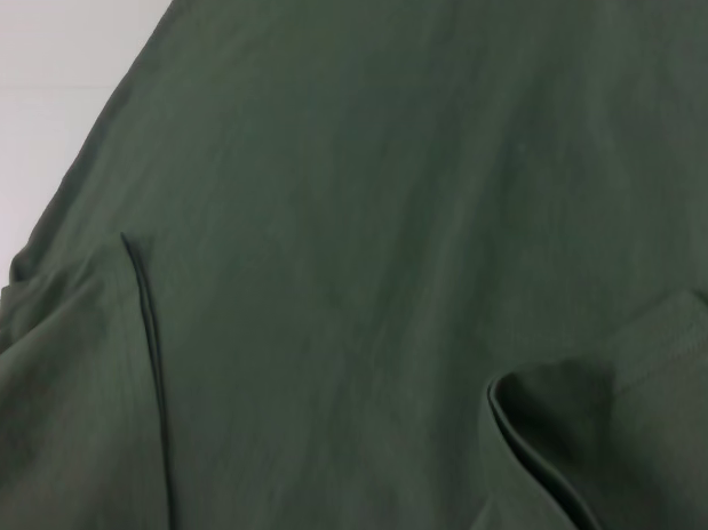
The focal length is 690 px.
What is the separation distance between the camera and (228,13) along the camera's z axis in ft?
1.63

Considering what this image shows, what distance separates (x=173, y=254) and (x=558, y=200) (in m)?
0.21

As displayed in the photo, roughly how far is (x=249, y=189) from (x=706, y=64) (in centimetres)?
23.5

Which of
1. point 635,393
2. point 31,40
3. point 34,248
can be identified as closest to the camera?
point 635,393

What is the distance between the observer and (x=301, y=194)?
1.226ft

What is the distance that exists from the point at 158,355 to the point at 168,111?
0.19m

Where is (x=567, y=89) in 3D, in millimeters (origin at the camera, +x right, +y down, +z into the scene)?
(101, -83, 330)

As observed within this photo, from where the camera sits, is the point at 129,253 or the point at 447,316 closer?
the point at 447,316

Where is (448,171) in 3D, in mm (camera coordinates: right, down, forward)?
(46, -45, 337)

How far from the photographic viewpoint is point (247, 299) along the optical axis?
35.2 centimetres

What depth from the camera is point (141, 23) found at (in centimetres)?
54.6

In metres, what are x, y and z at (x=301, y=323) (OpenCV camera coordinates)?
(-0.025, 0.028, 0.329)

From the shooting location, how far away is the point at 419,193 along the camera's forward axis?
33.8cm

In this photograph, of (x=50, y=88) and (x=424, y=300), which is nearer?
(x=424, y=300)

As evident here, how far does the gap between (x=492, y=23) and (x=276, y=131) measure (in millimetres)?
135

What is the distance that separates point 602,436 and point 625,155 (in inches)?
4.85

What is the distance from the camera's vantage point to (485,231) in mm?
310

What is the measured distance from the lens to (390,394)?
0.29 meters

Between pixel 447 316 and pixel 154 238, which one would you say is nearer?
pixel 447 316

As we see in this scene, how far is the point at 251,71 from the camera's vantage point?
1.478 feet

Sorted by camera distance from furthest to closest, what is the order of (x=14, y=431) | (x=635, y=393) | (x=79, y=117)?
(x=79, y=117) → (x=14, y=431) → (x=635, y=393)

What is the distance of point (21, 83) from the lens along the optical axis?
58.7 cm

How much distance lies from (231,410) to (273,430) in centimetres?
2.7
